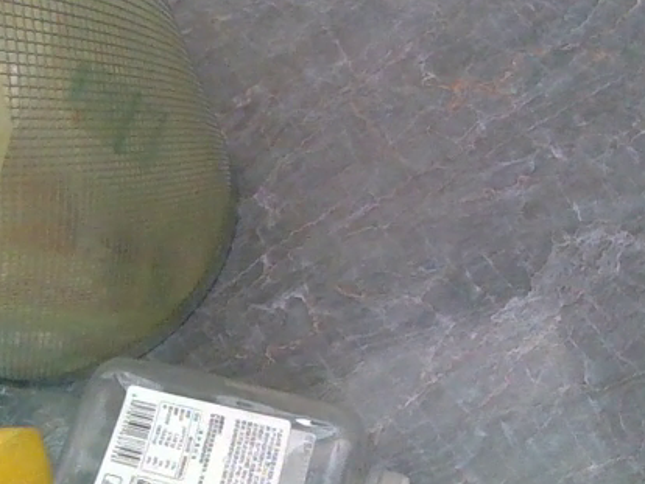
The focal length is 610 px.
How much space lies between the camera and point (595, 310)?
33.2cm

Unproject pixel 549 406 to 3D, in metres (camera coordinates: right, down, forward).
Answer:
(0.119, 0.087, 0.316)

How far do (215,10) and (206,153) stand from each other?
19.4 centimetres

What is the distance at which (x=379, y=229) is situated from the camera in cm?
37.3

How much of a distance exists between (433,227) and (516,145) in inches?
3.08

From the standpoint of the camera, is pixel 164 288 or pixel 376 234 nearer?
pixel 164 288

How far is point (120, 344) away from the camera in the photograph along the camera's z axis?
33.6cm

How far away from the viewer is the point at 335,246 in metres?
0.373

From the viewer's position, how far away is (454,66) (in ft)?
1.361

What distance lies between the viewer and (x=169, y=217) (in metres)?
0.300

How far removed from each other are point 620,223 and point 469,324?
0.109 meters

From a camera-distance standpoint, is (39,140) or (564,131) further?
(564,131)

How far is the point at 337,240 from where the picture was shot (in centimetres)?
37.5

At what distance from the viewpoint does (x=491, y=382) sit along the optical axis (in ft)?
1.068

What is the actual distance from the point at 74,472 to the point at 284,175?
0.209 metres

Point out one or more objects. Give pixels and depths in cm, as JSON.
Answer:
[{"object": "white-labelled bottle", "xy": [226, 476], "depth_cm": 27.9}]

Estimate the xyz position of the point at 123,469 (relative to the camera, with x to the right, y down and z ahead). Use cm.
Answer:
(-9.2, 10.5, 28.7)

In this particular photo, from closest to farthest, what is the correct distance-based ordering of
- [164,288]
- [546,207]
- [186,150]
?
[186,150], [164,288], [546,207]
